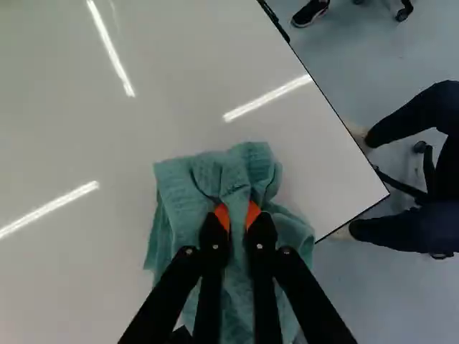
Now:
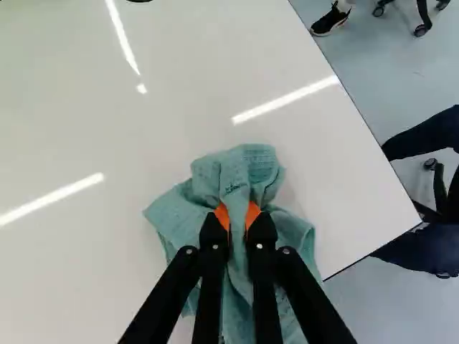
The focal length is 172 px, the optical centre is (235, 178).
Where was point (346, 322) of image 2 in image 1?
[344, 308]
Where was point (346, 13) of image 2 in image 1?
[326, 3]
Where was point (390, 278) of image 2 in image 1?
[385, 262]
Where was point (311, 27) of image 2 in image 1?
[292, 18]
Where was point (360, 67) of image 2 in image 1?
[343, 55]
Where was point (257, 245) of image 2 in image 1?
moved
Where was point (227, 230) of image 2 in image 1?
moved
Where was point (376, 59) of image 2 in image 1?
[359, 46]
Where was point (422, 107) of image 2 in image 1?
[407, 91]
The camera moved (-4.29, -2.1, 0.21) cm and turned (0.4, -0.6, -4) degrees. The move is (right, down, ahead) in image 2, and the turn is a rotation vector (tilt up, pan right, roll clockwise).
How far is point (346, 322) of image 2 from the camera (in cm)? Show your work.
Same point in image 1: (344, 308)
Lens distortion: small
With the camera's turn undone = (344, 308) rotated by (-0.4, 0.6, 4) degrees = (338, 318)
Disparity in x = 338 - 346 = -8 px, too small to triangulate
Estimated depth ≈ 92.0 cm
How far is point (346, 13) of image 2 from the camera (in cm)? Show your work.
Same point in image 1: (326, 3)
Lens distortion: too large to triangulate
Estimated depth ≈ 110.0 cm
